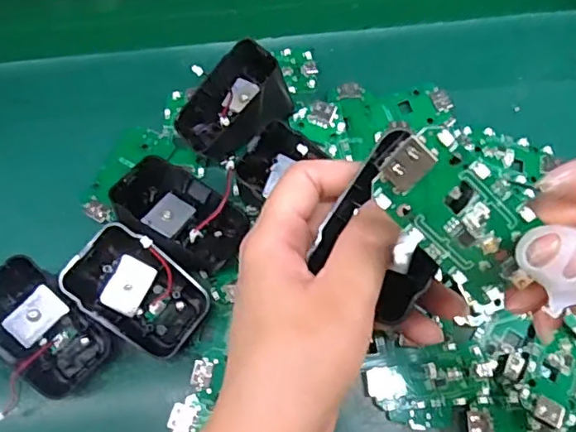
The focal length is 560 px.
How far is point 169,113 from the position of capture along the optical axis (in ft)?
1.158

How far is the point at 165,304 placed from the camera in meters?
0.305

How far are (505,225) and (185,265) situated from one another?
6.89 inches

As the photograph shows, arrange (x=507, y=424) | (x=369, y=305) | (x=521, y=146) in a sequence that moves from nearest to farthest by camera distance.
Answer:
(x=369, y=305) → (x=507, y=424) → (x=521, y=146)

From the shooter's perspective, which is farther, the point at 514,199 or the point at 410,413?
the point at 410,413

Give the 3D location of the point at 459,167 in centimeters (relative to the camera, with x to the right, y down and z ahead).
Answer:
(5.0, -1.4, 16.3)

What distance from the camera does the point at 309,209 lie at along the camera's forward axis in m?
0.225

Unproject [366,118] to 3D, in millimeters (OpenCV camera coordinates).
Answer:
(48, -59, 345)

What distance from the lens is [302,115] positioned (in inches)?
13.28

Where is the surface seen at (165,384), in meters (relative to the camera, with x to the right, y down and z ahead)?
(-0.065, 0.090, 0.302)

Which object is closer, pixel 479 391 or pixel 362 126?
pixel 479 391

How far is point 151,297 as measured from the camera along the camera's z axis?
0.304 m

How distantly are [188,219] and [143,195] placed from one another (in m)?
0.029

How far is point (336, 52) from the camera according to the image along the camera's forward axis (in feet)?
1.202

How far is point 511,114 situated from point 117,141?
0.813 feet

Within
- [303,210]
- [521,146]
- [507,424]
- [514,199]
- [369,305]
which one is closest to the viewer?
[514,199]

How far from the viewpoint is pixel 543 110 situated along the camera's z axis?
359 mm

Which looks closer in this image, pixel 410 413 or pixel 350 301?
pixel 350 301

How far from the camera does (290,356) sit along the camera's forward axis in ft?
0.619

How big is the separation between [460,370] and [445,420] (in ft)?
0.087

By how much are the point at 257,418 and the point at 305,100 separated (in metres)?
0.219

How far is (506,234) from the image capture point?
6.82 inches

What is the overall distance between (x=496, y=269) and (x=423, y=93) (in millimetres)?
198
